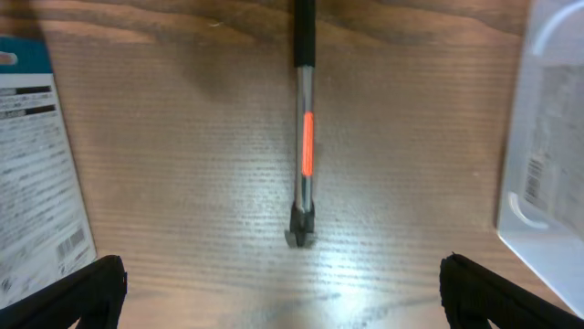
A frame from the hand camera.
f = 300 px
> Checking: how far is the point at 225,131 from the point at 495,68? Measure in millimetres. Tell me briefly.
Between the point at 225,131 and the point at 495,68, the distance is 173 mm.
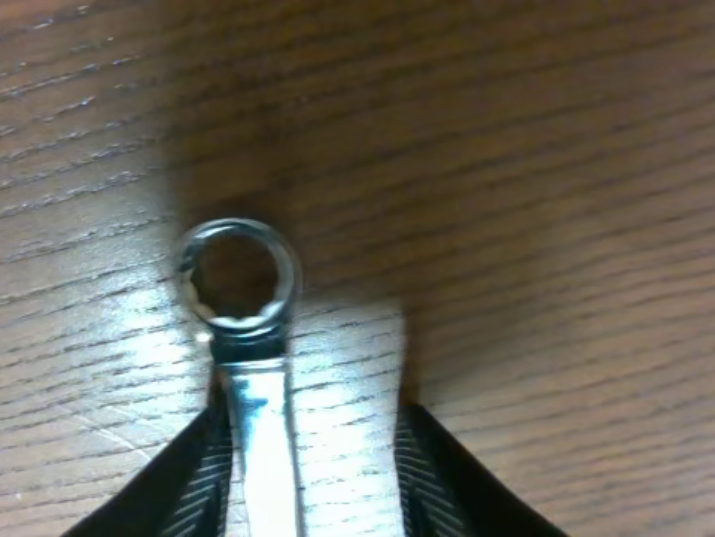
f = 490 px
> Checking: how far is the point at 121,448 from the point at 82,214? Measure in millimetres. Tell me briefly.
Between the point at 121,448 and the point at 82,214, the distance is 50 mm.
